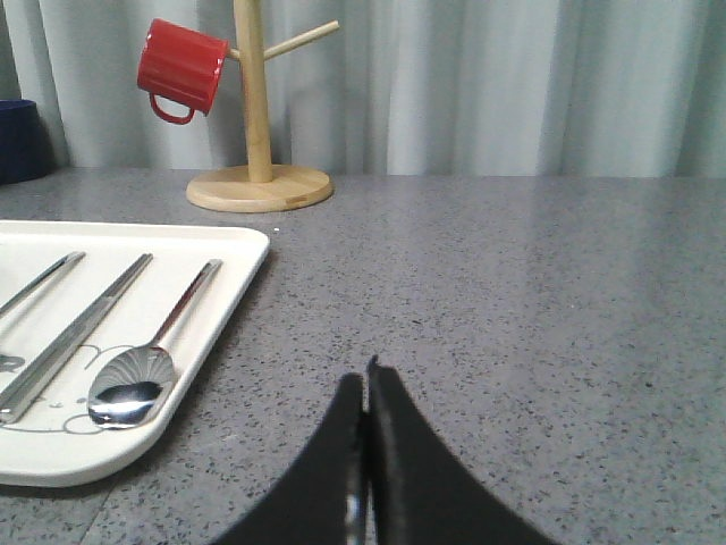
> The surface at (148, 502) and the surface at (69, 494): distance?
3.1 cm
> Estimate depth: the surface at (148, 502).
21.3 cm
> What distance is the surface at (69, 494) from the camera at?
21.6 cm
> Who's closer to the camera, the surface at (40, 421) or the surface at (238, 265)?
The surface at (40, 421)
